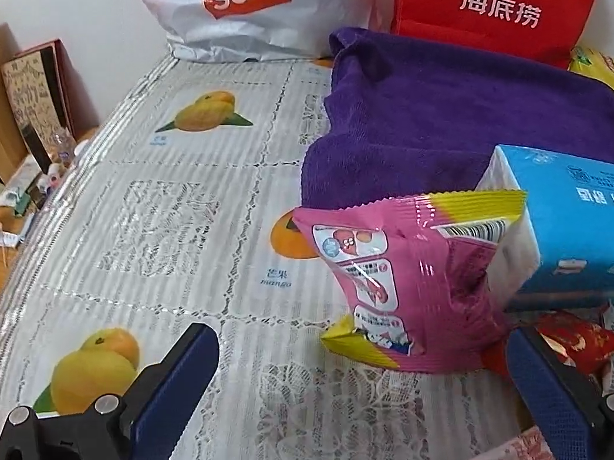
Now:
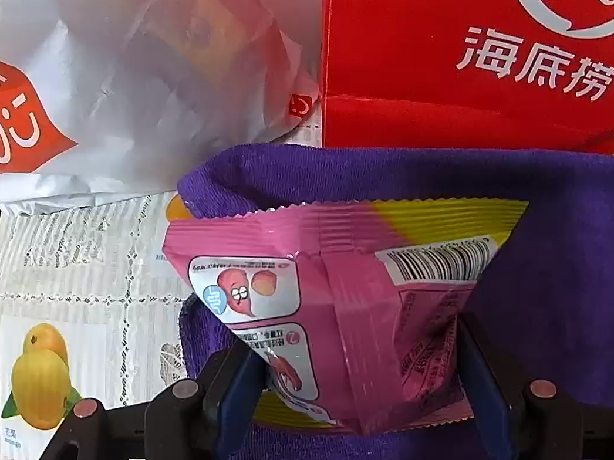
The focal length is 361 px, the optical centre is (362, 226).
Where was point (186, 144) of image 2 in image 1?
[335, 21]
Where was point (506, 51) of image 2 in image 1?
[481, 0]
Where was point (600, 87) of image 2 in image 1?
[534, 19]
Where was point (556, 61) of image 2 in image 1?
[506, 5]
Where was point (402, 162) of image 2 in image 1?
[435, 45]
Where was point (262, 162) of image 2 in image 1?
[371, 34]
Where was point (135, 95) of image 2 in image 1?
out of view
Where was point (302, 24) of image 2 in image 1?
[382, 5]
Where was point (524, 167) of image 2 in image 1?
[499, 60]
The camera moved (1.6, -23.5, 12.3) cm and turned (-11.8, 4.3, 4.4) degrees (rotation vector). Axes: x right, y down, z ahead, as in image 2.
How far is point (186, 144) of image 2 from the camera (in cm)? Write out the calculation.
Same point in image 1: (335, 21)
Lens distortion: too large to triangulate
Depth ≈ 15.7 cm
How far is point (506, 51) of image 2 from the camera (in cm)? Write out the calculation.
Same point in image 1: (481, 0)
Lens distortion: too large to triangulate
Depth ≈ 15.2 cm
